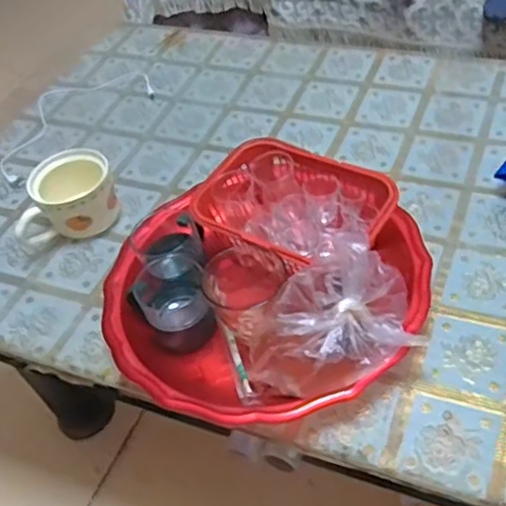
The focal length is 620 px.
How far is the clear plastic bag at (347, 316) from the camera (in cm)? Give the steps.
Endpoints: (248, 377), (407, 289)
Physical size ≈ 17.3 cm
Apparent size = √((407 - 248)² + (377 - 289)²) = 182 px
Distance = focal length × physical size / apparent size = 620 × 17.3 / 182 = 58.9 cm
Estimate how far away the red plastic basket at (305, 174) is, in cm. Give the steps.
Endpoints: (203, 181), (377, 237)
Physical size ≈ 20.5 cm
Apparent size = √((377 - 203)² + (237 - 181)²) = 183 px
Distance = focal length × physical size / apparent size = 620 × 20.5 / 183 = 69.5 cm
